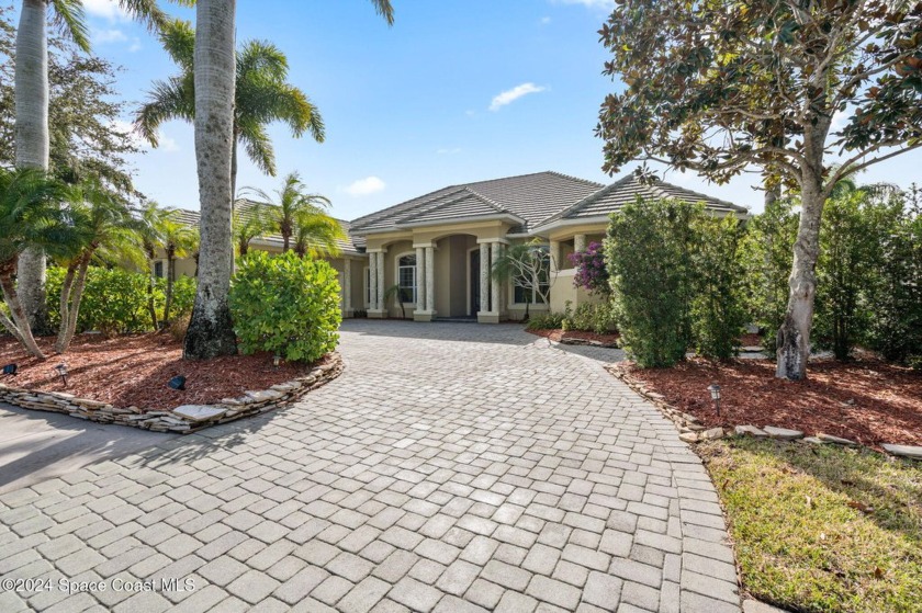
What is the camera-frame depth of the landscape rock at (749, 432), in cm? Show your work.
Opposite edges: (734, 430), (770, 434)
True size parallel to the image plane: about 38.7 cm
Apparent size = sqrt((770 - 734)^2 + (434 - 430)^2) = 36 px
Focal length: about 400 px
Distance from the camera = focal length * true size / apparent size = 400 * 38.7 / 36 = 430.0 cm
